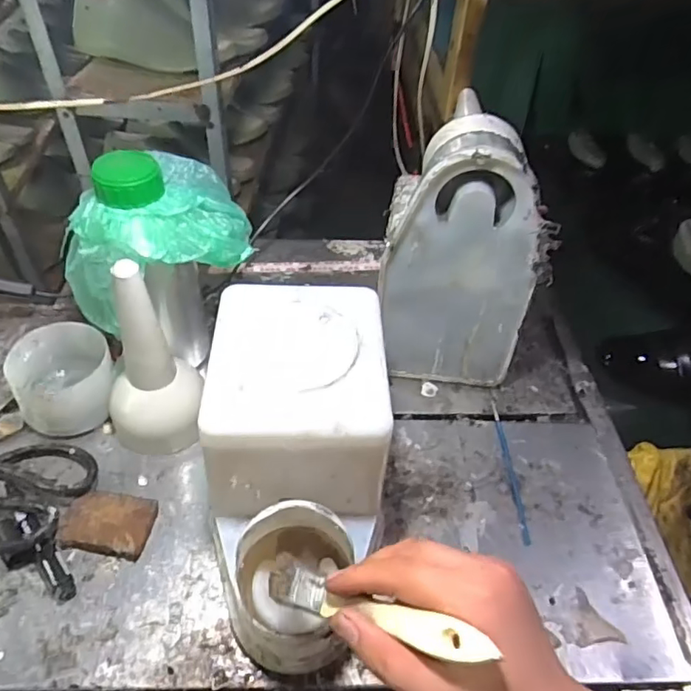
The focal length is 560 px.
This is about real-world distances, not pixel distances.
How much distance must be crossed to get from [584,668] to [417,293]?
0.335 metres

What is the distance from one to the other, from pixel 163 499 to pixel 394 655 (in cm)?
28.6

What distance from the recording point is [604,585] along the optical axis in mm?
467

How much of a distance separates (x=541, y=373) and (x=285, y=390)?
35.8 centimetres

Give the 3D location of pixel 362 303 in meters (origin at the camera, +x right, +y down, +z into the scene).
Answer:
(0.014, -0.034, 0.453)

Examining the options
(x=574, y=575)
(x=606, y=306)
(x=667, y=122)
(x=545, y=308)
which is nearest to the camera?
(x=574, y=575)

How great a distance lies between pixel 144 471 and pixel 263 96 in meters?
0.976

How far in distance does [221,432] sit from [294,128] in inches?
68.19

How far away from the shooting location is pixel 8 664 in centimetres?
40.1

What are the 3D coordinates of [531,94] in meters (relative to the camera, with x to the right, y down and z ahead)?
(0.324, -0.437, 0.979)

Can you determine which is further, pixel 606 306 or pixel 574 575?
pixel 606 306

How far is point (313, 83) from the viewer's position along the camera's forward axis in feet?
6.159

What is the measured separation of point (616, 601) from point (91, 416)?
48.3 cm

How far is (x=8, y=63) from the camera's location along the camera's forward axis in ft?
4.221

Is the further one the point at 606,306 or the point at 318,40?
the point at 318,40

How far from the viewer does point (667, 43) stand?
933 millimetres

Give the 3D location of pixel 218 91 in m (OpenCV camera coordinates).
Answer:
(-0.175, -0.349, 0.769)

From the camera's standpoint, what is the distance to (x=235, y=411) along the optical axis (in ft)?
1.238

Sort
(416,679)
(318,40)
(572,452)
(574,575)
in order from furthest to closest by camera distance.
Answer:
(318,40), (572,452), (574,575), (416,679)

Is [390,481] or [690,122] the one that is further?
[690,122]

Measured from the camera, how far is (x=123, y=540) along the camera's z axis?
453 mm

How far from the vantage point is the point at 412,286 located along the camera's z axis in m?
0.533

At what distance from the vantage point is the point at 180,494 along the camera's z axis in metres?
0.501
